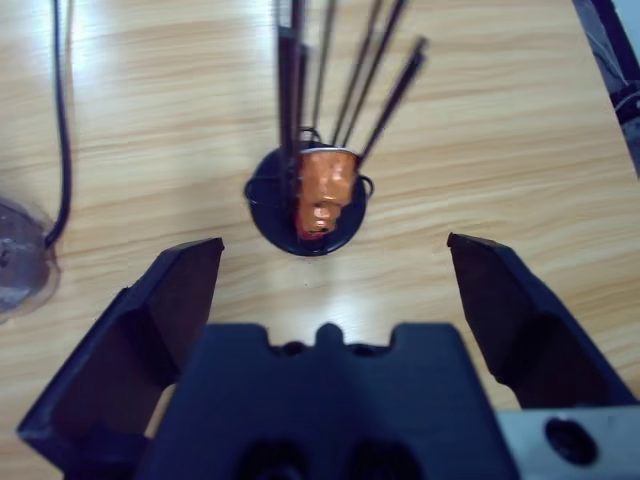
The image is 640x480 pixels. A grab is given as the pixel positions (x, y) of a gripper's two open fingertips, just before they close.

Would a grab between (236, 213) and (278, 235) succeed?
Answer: No

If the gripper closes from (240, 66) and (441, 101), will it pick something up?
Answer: Yes

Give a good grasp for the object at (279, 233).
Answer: [[256, 92], [426, 106]]

